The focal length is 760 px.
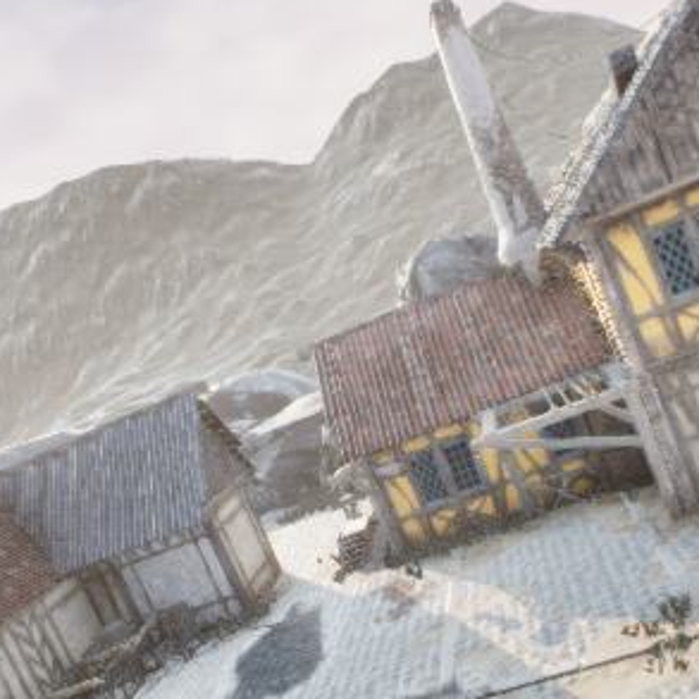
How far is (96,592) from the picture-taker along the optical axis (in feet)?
65.8

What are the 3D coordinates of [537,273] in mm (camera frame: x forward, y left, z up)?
(19143, -4590, 1743)

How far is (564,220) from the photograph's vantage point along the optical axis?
45.2 ft

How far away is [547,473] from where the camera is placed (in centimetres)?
1816

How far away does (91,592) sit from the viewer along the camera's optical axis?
20.1 metres

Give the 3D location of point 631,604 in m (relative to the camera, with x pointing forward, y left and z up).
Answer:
(12.26, -4.61, -4.25)

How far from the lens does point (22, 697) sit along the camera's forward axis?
53.3 ft

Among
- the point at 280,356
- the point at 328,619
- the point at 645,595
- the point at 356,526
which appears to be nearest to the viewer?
the point at 645,595

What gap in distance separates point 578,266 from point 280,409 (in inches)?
1091

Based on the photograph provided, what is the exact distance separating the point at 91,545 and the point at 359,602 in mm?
7303

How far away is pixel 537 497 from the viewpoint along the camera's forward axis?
59.0ft

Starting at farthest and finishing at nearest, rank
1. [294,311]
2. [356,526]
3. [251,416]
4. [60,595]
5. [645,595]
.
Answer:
1. [294,311]
2. [251,416]
3. [356,526]
4. [60,595]
5. [645,595]

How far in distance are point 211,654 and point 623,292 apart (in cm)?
1238

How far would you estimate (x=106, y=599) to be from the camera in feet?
65.8

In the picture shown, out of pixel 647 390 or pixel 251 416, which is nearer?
pixel 647 390

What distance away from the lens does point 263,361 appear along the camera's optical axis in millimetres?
68183

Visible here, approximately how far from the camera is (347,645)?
15138 millimetres

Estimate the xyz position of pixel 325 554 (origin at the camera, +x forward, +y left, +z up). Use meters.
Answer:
(22.15, 0.74, -6.20)

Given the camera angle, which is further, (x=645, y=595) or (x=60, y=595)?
(x=60, y=595)

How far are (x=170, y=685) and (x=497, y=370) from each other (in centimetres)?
1064

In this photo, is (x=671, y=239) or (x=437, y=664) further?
(x=671, y=239)

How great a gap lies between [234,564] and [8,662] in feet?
19.1

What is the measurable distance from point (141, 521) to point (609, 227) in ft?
42.3
